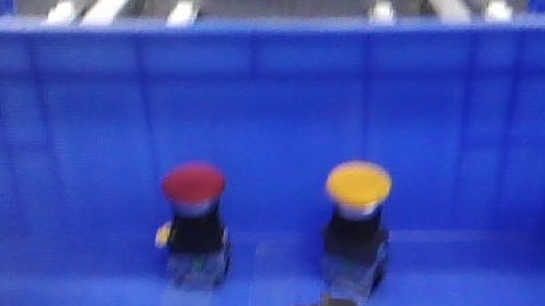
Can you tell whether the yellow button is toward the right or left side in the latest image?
right
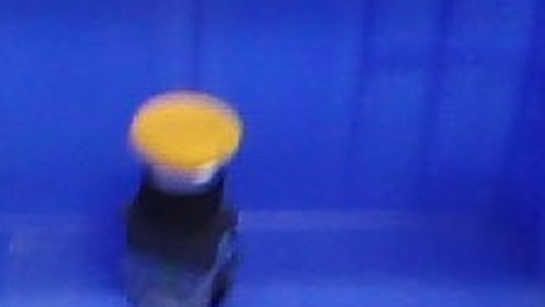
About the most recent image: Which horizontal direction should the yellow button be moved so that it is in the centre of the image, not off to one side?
right
